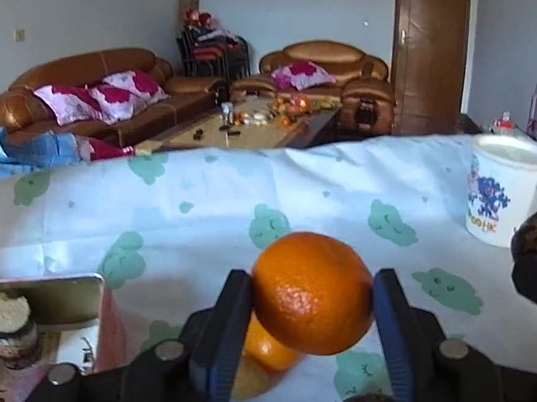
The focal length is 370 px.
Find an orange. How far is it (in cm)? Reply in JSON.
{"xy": [311, 281], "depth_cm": 11.3}
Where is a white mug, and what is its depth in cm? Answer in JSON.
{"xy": [510, 177], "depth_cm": 31.4}
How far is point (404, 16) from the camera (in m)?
3.870
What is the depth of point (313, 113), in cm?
224.3
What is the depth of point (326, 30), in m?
4.017
